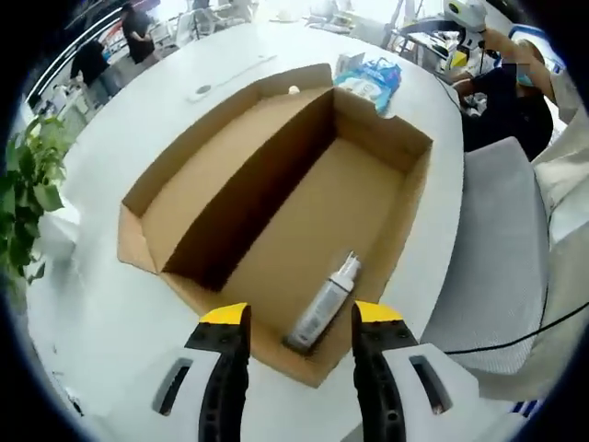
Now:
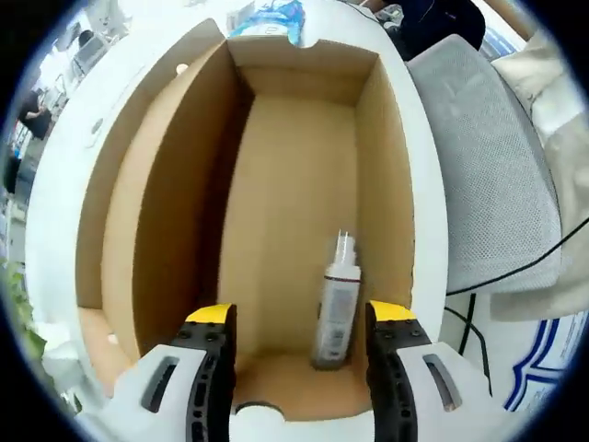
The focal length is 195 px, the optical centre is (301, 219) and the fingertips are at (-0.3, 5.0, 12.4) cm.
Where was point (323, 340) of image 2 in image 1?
[302, 323]
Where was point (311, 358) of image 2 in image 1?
[285, 335]
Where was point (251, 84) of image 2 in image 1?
[337, 126]
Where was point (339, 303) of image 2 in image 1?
[328, 300]
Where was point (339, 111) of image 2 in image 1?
[391, 173]
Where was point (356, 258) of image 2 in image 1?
[355, 276]
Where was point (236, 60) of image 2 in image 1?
[334, 103]
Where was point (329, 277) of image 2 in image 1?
[331, 280]
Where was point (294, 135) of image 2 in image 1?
[351, 178]
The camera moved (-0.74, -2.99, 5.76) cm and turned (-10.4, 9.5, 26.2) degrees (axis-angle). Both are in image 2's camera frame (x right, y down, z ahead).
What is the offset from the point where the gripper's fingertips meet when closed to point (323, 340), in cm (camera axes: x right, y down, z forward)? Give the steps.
Same point in image 1: (302, 323)
Lens distortion: too large to triangulate
Depth by eye ≈ 13.1 cm
Right of the camera ≈ 1.7 cm
Down from the camera ≈ 9.5 cm
From the fingertips = (right, down, depth) − fingertips = (1.7, 9.5, 13.1) − (-0.3, 5.0, 12.4) = (2.0, 4.5, 0.7) cm
Between the fingers? no
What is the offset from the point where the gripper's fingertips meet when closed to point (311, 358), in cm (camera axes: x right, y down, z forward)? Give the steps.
Same point in image 1: (285, 335)
Lens distortion: too large to triangulate
Depth by eye ≈ 13.5 cm
Right of the camera ≈ 0.8 cm
Down from the camera ≈ 11.9 cm
From the fingertips = (right, down, depth) − fingertips = (0.8, 11.9, 13.5) − (-0.3, 5.0, 12.4) = (1.1, 6.9, 1.1) cm
Between the fingers? no
